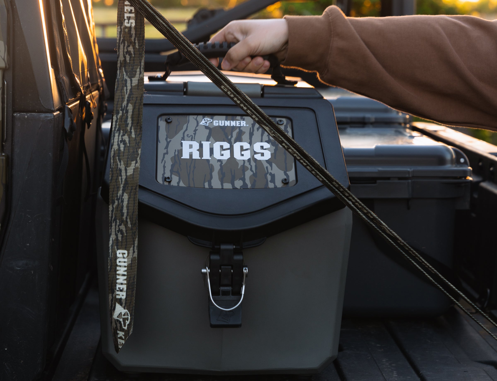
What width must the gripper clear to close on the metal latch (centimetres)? 5.0
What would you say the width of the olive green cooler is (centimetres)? 34.7
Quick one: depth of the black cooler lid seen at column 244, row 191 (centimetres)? 104.0
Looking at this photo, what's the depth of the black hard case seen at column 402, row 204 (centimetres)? 126.9
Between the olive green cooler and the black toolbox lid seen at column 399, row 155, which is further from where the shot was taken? black toolbox lid
